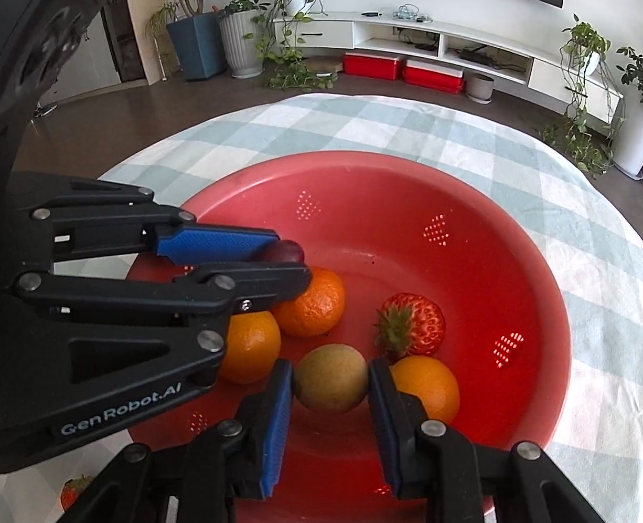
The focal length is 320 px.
What's nearer the camera in this picture, point (552, 220) or point (368, 45)?
point (552, 220)
Can you tell how far point (590, 152) is from the camera, in centimetres?
around 111.5 centimeters
How far is point (396, 42) from where the picture was taken, in centimetres?
around 158.5 centimeters
Tell me the distance from the viewpoint to point (424, 479). Give it in centimetres.
around 5.6 centimeters
Give me the depth of point (292, 196). Give it in centimetres.
around 18.3 centimeters
Straight-line distance, point (424, 479) to point (590, 152), in centimetres?
around 179.4 centimeters
depth of point (463, 197)
Give it in centimetres.
around 15.6 centimeters
